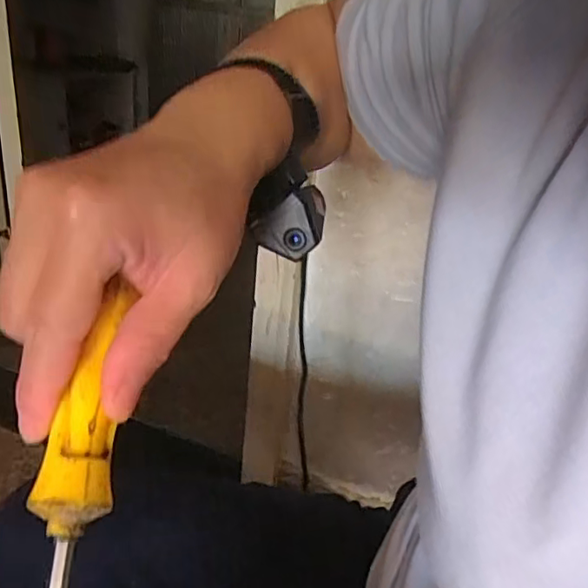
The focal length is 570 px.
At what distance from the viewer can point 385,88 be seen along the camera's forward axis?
12.08 inches

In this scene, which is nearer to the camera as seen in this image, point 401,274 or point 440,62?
point 440,62

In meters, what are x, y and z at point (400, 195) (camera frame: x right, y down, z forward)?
(0.120, -0.110, 0.639)

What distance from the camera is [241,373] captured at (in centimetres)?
98.0

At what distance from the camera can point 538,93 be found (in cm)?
22.4

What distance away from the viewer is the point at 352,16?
0.329 meters

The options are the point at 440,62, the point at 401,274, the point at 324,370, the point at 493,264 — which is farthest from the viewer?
the point at 324,370

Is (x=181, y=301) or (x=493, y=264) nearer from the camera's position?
(x=181, y=301)

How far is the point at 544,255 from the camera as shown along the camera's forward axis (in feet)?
0.688

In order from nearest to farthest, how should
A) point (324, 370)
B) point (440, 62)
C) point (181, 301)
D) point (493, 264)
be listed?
point (181, 301) < point (493, 264) < point (440, 62) < point (324, 370)

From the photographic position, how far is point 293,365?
29.49 inches

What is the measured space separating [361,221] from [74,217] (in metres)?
0.516

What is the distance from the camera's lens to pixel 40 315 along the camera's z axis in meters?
0.181

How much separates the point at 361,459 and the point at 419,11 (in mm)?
597

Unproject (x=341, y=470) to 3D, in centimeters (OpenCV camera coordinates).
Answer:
(6.5, 24.0, 77.8)

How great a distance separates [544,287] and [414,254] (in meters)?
0.457

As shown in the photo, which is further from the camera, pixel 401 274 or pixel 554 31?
pixel 401 274

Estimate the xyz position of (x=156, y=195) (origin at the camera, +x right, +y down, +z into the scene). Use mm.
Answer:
(-48, -34, 199)

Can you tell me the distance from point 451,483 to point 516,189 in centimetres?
11.8

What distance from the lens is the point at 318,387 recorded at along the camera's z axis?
76.3 cm

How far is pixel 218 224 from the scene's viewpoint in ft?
0.689

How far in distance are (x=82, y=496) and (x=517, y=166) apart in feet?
0.663
